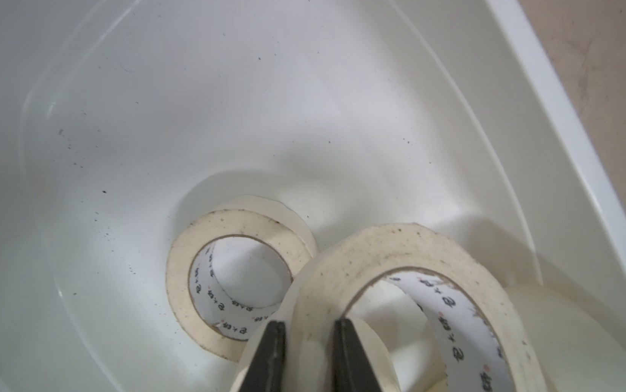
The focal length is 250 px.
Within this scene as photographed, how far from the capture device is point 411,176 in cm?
19.3

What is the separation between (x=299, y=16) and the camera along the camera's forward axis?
17.5 cm

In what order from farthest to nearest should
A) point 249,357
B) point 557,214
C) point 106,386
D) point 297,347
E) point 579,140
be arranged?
1. point 106,386
2. point 249,357
3. point 557,214
4. point 579,140
5. point 297,347

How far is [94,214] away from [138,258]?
0.165 ft

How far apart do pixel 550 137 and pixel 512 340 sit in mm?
78

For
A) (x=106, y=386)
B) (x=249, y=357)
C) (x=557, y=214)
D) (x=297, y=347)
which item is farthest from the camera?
(x=106, y=386)

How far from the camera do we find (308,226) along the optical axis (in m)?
0.208

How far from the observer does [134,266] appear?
22.5cm

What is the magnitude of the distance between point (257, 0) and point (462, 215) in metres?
0.210

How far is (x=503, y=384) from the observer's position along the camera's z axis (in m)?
0.095

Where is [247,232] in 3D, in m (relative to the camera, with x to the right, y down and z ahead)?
(-0.045, 0.023, 0.175)

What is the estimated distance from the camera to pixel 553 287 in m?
0.158

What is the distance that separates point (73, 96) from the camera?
7.77 inches

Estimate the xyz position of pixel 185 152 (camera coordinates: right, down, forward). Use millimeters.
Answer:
(-101, -32, 201)

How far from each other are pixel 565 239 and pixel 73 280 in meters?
0.335

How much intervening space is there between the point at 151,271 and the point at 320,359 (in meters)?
0.207

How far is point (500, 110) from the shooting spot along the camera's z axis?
124 mm

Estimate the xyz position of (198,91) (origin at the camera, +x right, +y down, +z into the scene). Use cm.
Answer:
(-8.7, -7.4, 19.1)

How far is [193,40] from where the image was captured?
7.22 inches

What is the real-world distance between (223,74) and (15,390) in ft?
0.748

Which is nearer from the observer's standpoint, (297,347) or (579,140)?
(297,347)

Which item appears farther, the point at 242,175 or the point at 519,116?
the point at 242,175
